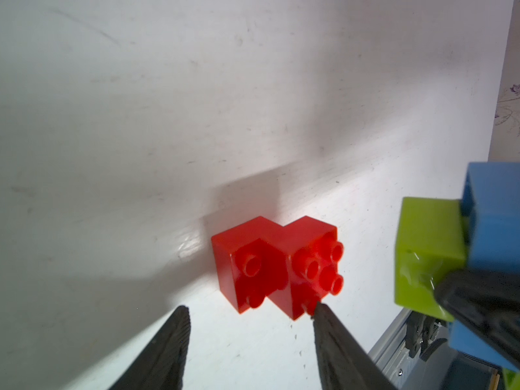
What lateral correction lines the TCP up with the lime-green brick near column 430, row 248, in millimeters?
Right: 67 millimeters
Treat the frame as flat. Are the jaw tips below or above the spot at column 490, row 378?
Above
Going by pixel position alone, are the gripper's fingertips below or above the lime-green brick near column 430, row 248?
Below
